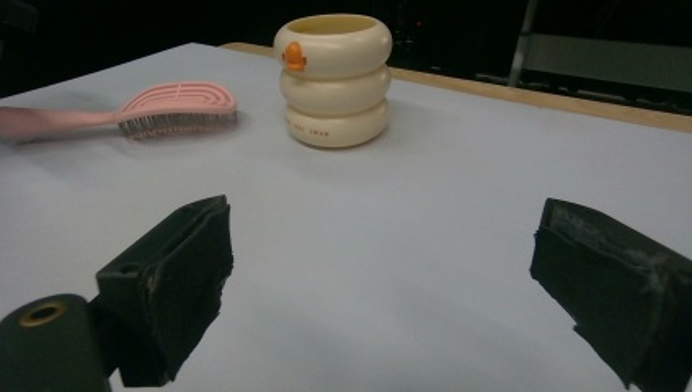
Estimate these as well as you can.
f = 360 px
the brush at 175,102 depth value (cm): 35
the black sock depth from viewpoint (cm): No black sock in this image.
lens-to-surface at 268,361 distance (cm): 17
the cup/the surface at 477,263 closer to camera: surface at 477,263
